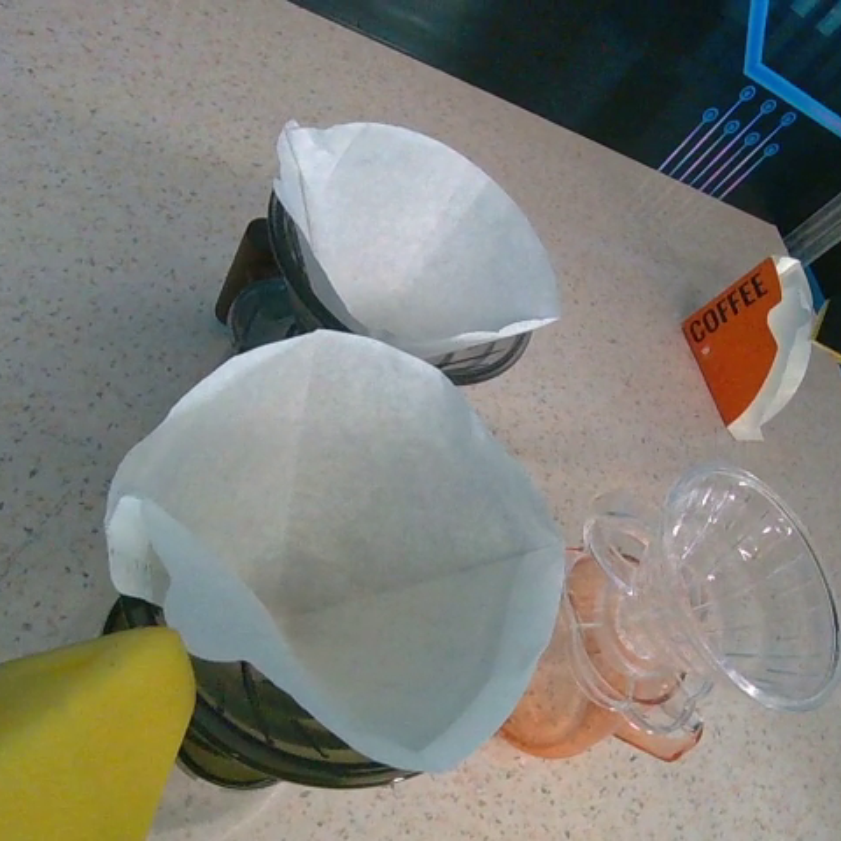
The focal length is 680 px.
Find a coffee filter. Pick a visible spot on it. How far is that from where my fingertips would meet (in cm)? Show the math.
Where the fingertips would meet: pixel (525, 670), depth ≈ 9.3 cm
Coffee filter: pixel (333, 526), depth ≈ 20.6 cm
Forward = object depth − fingertip depth = 20.6 − 9.3 = 11.3 cm
Right of the fingertips ≈ -5.7 cm
Down from the fingertips ≈ -0.2 cm
Straight-line distance = √(forward² + right² + down²) = √(11.3² + (-5.7)² + (-0.2)²) = 12.7 cm
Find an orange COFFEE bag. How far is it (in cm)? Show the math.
Pixel: (749, 342)
Opposite edges: (734, 282), (787, 402)
Span in pixels = √((787 − 734)² + (402 − 282)²) = 131 px
Actual span ≈ 11.9 cm
Depth = focal length × actual span / span in pixels = 680 × 11.9 / 131 = 61.8 cm
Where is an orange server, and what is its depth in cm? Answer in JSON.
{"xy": [561, 701], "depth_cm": 38.4}
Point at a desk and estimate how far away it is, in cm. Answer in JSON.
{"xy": [97, 211], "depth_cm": 37.8}
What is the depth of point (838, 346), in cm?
49.7
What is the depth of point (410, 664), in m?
0.18
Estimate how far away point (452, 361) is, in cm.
22.5
